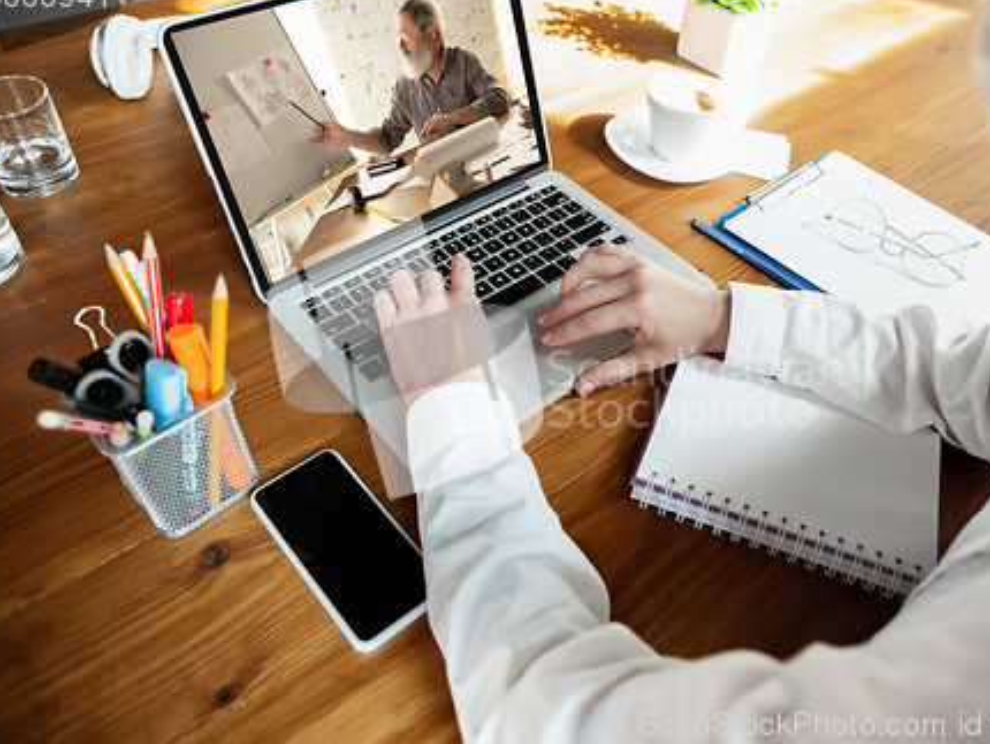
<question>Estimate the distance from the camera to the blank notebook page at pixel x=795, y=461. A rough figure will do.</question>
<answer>Roughly 53 cm from the viewpoint.</answer>
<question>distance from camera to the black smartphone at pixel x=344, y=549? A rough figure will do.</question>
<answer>About 49 cm.</answer>
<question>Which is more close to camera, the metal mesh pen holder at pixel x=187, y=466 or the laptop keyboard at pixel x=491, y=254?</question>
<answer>The metal mesh pen holder is closer to the camera.</answer>
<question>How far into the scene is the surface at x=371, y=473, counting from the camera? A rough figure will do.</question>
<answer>I'd estimate 54 cm.</answer>
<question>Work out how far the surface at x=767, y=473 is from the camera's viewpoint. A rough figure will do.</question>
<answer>53 cm from the camera.</answer>
